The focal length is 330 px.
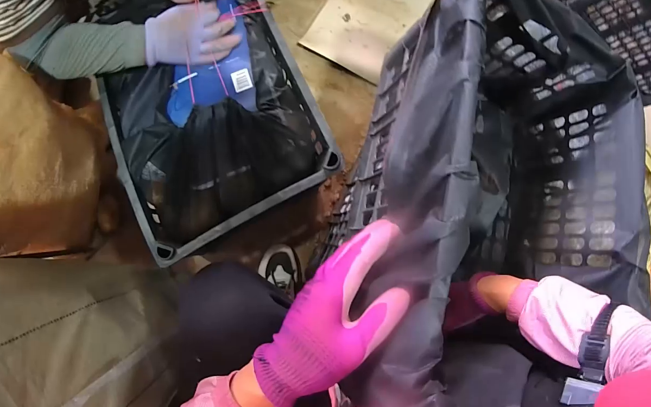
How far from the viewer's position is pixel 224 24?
458 millimetres

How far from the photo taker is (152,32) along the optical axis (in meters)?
0.40

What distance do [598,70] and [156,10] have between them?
699mm

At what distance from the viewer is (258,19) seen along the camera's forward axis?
0.52 metres

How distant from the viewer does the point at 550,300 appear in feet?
0.93

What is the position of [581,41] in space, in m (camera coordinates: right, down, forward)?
(0.331, -0.235, 0.315)

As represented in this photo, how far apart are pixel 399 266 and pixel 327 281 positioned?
60mm

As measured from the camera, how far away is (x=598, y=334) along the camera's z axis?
0.22 meters

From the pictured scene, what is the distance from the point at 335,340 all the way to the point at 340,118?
25.87 inches

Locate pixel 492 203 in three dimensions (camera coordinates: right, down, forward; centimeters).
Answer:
(25.0, -0.3, 45.7)

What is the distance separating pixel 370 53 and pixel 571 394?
857 mm

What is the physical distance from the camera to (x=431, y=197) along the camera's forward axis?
0.858 feet

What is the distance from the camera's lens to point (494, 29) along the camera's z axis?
15.26 inches

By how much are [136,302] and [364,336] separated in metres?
0.36

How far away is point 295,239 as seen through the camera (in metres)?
0.79

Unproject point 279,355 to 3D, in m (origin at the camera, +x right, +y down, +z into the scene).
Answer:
(-0.041, 0.120, 0.249)

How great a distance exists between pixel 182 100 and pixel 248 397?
454mm

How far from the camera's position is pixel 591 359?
22.0 centimetres
